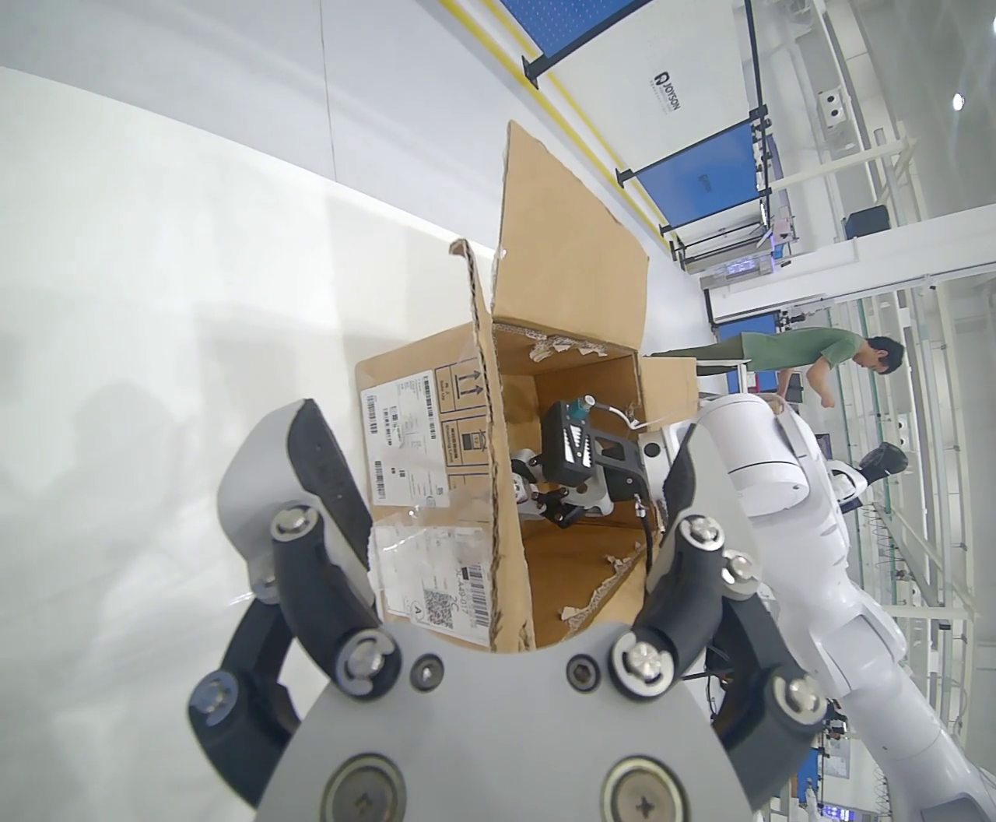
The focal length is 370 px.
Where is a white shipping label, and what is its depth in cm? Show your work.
Location: (406, 461)
Endpoints: (398, 380), (411, 505)
Size in pixels = sqrt((411 - 398)^2 + (505 - 380)^2) = 126 px
Physical size: about 10.1 cm
Depth = focal length * physical size / size in pixels = 370 * 10.1 / 126 = 29.7 cm
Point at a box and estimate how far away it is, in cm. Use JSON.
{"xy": [447, 403], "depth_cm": 26.2}
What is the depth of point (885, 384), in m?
4.608
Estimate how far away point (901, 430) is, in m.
4.543
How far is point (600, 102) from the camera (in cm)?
224.1
